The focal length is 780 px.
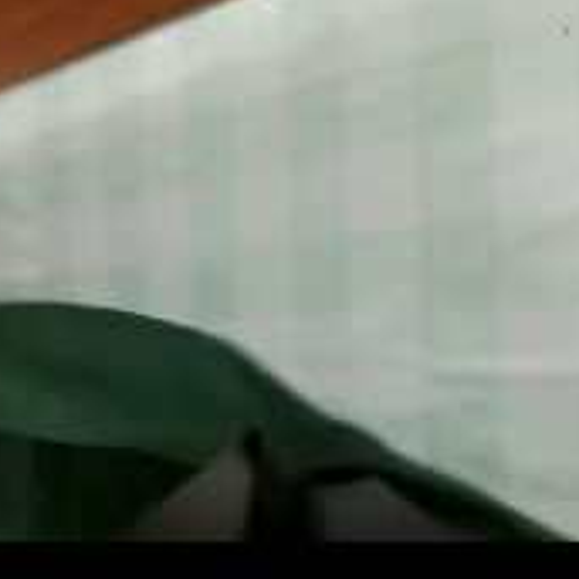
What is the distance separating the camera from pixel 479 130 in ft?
1.137

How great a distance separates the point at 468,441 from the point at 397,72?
176 mm

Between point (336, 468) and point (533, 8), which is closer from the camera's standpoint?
point (336, 468)

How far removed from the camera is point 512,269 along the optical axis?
0.337 meters

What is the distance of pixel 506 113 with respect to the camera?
34.0 cm

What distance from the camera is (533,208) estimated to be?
0.331m

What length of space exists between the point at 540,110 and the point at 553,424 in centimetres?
13.2

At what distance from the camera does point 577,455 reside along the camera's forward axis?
0.319m

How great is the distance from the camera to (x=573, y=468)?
32.0 cm

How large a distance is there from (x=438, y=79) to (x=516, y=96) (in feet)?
0.129

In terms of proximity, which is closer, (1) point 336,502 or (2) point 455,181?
(1) point 336,502

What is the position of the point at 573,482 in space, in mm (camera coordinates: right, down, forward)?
(116, 79, 320)

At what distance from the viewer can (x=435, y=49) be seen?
0.361 metres

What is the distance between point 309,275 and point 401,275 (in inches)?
2.11

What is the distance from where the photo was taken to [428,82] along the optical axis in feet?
1.191

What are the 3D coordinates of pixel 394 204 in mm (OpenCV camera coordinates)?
(50, -41, 373)

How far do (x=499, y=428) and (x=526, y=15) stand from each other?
0.178 metres

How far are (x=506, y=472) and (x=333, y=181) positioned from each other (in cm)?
16.2

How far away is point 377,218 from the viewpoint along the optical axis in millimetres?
378

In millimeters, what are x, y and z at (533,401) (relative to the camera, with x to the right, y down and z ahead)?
(103, 47, 331)
